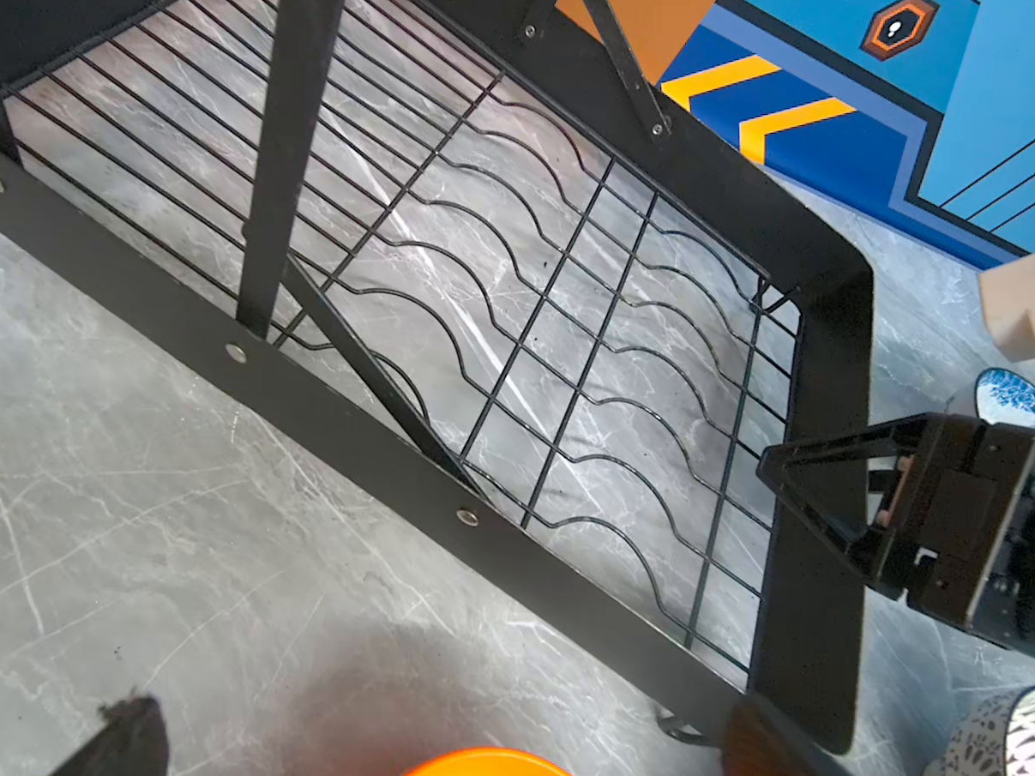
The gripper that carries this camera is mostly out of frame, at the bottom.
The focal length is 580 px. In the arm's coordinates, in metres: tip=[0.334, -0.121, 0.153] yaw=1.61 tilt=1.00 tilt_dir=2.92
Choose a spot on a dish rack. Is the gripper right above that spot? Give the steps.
Dish rack: pixel (352, 435)
Spot straight below the gripper: (299, 732)
Gap right in the picture ≈ 0.002 m
Gap up in the picture ≈ 0.090 m
Picture right, in the arm's axes = (cos(yaw), sin(yaw)) = (cos(1.61), sin(1.61)) = (-0.039, 0.999)
Picture up, in the arm's axes = (-sin(yaw), cos(yaw)) = (-0.999, -0.039)
Move = gap right × picture right + gap up × picture up = 0.002 × (-0.039, 0.999) + 0.090 × (-0.999, -0.039) = (-0.090, -0.002) m
Goal = tip + move = (0.334, -0.121) + (-0.090, -0.002) = (0.244, -0.123) m
Distance to move = √((-0.090)² + (-0.002)²) = 0.090 m
Lined up (within 0.02 m)? 0.090 ≥ 0.02, so no
